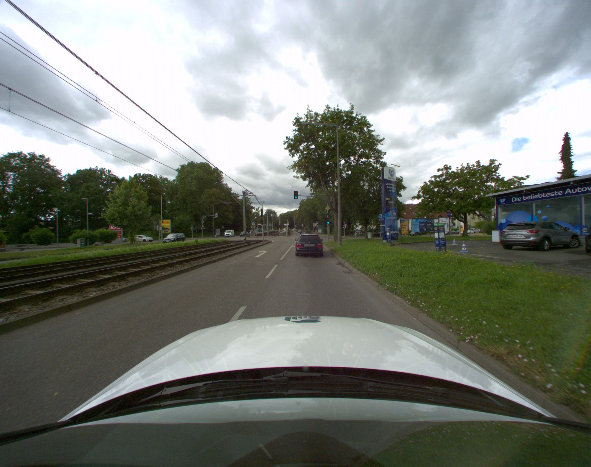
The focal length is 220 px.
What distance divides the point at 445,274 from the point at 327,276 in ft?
11.8

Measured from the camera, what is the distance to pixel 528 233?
1206cm

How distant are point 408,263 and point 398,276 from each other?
167 cm

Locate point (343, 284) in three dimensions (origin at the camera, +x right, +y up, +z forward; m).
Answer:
(1.32, -1.55, 6.63)

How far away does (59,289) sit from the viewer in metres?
5.86

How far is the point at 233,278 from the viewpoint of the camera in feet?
24.7

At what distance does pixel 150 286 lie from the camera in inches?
249

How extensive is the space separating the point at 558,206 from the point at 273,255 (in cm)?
2401

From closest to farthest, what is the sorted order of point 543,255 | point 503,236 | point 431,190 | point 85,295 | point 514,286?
point 514,286 → point 85,295 → point 543,255 → point 503,236 → point 431,190

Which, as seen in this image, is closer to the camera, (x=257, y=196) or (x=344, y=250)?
(x=344, y=250)

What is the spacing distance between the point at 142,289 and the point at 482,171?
3478 cm

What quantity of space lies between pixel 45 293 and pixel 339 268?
8.64 meters

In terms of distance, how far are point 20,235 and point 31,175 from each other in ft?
42.7

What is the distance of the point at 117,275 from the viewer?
307 inches

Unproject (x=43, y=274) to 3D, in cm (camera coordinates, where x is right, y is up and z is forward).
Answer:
(-906, -147, 783)

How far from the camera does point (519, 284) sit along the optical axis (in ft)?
14.0

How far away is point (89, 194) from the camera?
1952 inches

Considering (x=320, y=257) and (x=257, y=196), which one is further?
(x=257, y=196)

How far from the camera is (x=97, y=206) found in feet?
165

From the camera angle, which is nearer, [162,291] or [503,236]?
[162,291]

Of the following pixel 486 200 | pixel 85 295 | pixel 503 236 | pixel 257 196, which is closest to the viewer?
pixel 85 295

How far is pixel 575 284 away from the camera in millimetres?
4308

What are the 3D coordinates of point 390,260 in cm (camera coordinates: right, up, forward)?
(316, -99, 770)
